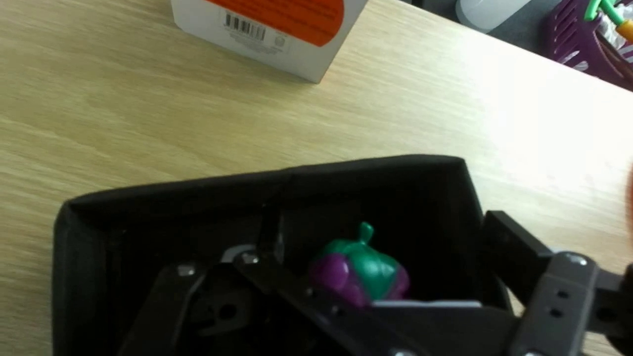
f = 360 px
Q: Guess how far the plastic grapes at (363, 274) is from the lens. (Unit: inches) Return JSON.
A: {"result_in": 6.1}
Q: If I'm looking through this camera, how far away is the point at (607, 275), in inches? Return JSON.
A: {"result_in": 4.6}
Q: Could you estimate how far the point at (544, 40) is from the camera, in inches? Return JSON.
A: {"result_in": 21.2}
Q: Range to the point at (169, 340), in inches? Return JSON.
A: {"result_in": 3.2}
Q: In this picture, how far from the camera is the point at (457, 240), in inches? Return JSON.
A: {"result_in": 6.8}
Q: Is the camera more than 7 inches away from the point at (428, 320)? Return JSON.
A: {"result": false}
